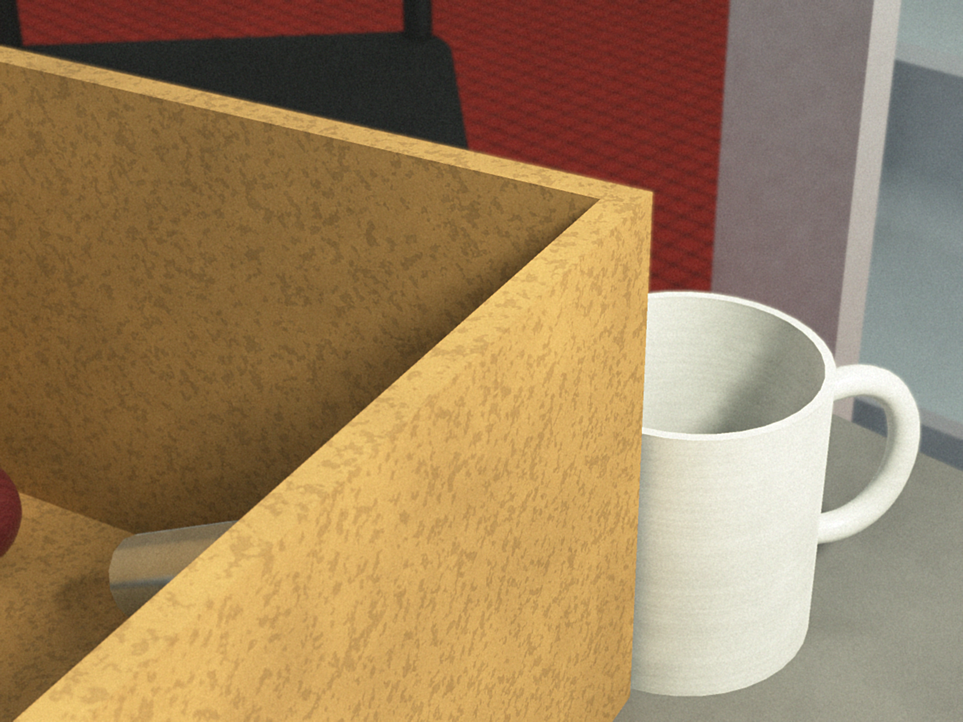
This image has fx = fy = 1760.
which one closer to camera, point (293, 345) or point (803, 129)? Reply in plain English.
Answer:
Weighing point (293, 345) against point (803, 129) for camera distance, the nearer is point (293, 345).
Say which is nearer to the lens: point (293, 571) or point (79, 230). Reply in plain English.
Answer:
Of point (293, 571) and point (79, 230), nearest the camera position is point (293, 571).
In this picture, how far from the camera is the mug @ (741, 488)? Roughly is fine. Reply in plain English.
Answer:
The range from the camera to the mug @ (741, 488) is 498 millimetres.
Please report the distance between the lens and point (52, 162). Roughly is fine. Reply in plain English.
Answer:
Point (52, 162) appears at a camera distance of 538 millimetres.
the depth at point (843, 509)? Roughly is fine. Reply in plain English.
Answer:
Along the camera's viewing axis, point (843, 509) is 571 millimetres out.
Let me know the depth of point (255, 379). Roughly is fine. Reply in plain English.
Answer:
From the viewpoint of this photo, point (255, 379) is 538 millimetres away.
